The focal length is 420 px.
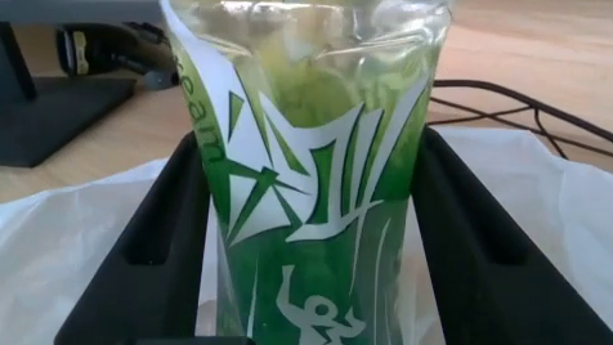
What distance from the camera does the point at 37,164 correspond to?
332 millimetres

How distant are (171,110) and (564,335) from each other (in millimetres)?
393

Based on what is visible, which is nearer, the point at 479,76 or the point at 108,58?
the point at 479,76

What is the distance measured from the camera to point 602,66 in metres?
0.314

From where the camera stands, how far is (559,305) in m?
0.075

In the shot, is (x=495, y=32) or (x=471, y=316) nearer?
(x=471, y=316)

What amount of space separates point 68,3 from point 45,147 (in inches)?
4.76

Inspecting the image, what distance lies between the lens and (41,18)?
12.43 inches

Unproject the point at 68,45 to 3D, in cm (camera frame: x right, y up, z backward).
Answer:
(-29.4, 15.7, -49.3)

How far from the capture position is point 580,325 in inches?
2.83

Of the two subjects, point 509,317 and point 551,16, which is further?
point 551,16

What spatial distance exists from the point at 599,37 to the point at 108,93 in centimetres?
43.4

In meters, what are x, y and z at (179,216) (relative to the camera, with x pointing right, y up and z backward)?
(-0.029, -0.010, -0.094)

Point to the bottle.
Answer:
(308,272)

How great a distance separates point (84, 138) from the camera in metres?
0.368

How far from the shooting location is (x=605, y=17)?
297 mm

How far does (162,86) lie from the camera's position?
45.4 centimetres

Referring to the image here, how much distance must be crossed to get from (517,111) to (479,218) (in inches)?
10.22
